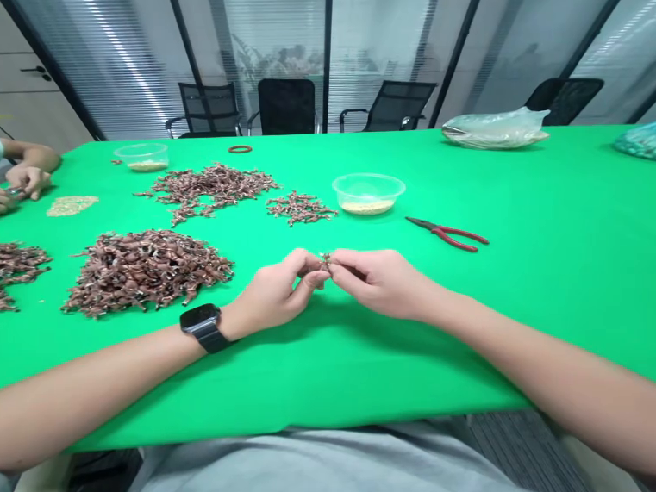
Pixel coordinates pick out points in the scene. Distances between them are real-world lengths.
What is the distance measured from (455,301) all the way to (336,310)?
13.4 cm

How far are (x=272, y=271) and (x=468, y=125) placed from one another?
3.316 feet

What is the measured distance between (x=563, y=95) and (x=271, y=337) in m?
2.10

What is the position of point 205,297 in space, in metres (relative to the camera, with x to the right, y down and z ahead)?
(-0.167, 0.094, 0.356)

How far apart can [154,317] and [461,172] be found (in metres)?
0.89

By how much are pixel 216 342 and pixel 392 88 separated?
2530 millimetres

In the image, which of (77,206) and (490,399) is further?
(77,206)

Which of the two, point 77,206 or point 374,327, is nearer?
point 374,327

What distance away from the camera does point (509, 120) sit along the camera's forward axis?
932 mm

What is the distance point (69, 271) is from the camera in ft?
1.28

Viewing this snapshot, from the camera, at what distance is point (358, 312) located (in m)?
0.33

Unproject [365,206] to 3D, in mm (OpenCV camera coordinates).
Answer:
(71, -101, 537)

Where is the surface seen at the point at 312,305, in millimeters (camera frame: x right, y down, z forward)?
(-21, 100, 336)

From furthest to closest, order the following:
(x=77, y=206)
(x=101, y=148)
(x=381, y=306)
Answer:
1. (x=101, y=148)
2. (x=77, y=206)
3. (x=381, y=306)

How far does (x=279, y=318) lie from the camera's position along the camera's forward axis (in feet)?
0.92

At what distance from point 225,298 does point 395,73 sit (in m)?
5.54

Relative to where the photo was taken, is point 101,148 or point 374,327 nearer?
point 374,327

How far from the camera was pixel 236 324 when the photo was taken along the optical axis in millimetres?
269

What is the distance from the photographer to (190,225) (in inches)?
19.78

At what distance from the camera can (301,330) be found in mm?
306

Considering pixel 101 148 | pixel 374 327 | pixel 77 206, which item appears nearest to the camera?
pixel 374 327

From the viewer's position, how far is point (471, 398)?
0.27m

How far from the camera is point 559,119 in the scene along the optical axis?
64.16 inches
